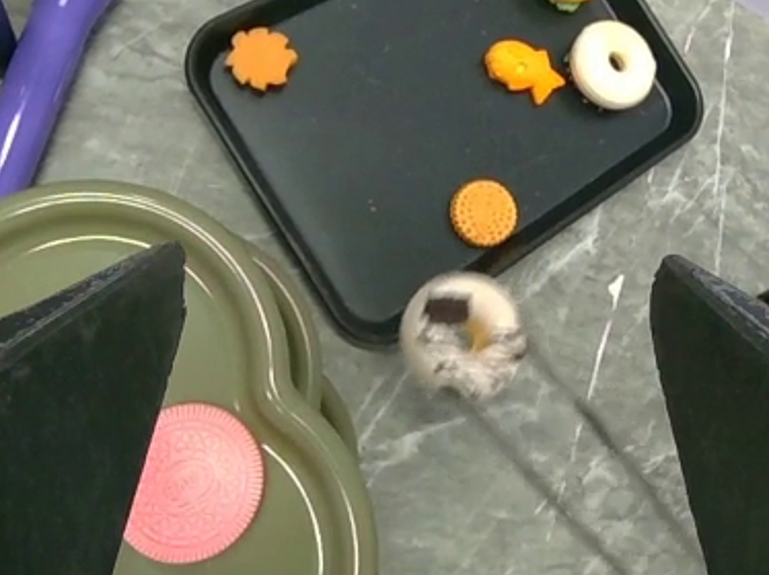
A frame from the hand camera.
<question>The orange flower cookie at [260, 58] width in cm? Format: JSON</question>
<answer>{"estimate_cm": 4.1}</answer>
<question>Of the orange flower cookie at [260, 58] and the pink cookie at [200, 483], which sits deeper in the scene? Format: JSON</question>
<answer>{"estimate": "orange flower cookie"}</answer>
